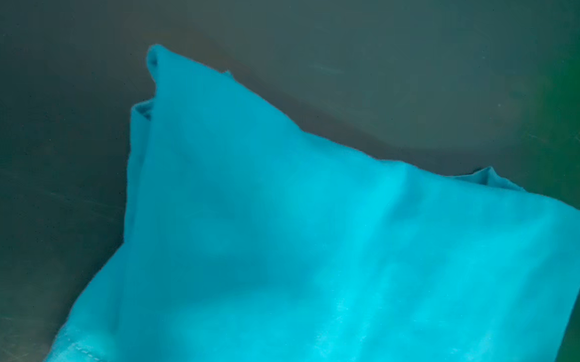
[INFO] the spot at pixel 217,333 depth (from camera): 12.2 centimeters
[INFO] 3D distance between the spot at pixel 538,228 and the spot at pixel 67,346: 21.7 centimeters
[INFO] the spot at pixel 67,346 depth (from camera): 11.3 centimeters
